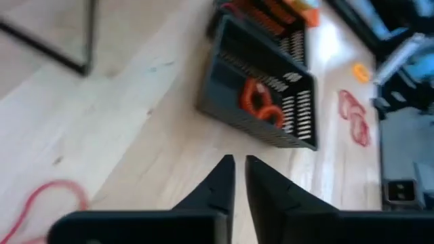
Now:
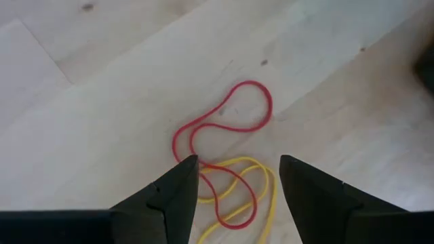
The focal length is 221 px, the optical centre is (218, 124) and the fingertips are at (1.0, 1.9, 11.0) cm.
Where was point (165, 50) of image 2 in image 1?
out of view
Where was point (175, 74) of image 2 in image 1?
out of view
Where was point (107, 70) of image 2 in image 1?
out of view
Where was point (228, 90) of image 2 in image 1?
[24, 202]
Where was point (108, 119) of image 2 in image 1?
out of view
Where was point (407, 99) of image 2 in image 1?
[203, 130]
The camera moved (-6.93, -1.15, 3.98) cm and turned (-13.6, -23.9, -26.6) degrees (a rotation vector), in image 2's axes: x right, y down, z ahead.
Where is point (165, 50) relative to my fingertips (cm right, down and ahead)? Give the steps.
In image 1: out of view, so can't triangulate
Depth by eye: about 14.2 cm
Right of the camera = (x - centre x) * depth / focal length = (165 - 218) * 14.2 / 221 = -3.4 cm
Down from the camera = (y - centre y) * depth / focal length = (50 - 124) * 14.2 / 221 = -4.8 cm
From the fingertips = (right, down, depth) - fingertips = (-3.4, -4.8, 14.2) - (1.0, 1.9, 11.0) = (-4.4, -6.7, 3.2) cm
Would closing now pinch that exact spot? no
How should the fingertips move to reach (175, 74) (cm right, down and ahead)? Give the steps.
In image 1: out of view, so can't triangulate
Depth by eye: about 14.5 cm
Right of the camera = (x - centre x) * depth / focal length = (175 - 218) * 14.5 / 221 = -2.8 cm
Down from the camera = (y - centre y) * depth / focal length = (74 - 124) * 14.5 / 221 = -3.3 cm
From the fingertips = (right, down, depth) - fingertips = (-2.8, -3.3, 14.5) - (1.0, 1.9, 11.0) = (-3.8, -5.2, 3.5) cm
Would closing now pinch that exact spot? no
